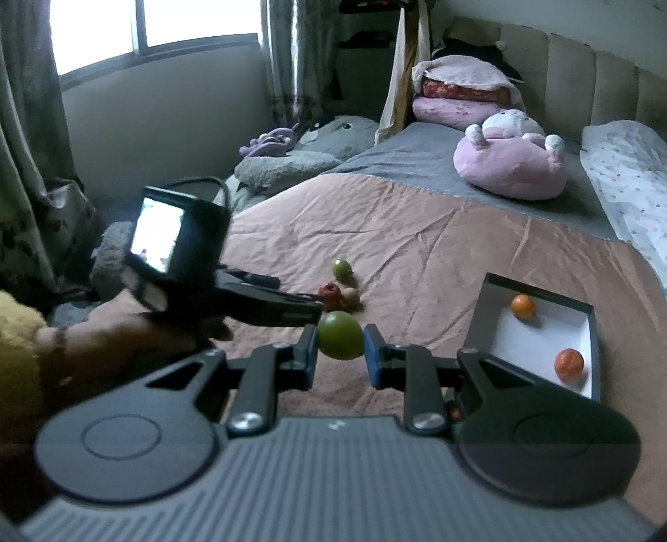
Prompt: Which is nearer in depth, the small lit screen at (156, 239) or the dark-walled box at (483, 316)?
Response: the small lit screen

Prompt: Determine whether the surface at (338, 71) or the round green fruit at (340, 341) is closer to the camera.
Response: the round green fruit at (340, 341)

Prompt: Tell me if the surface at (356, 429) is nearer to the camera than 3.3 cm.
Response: no

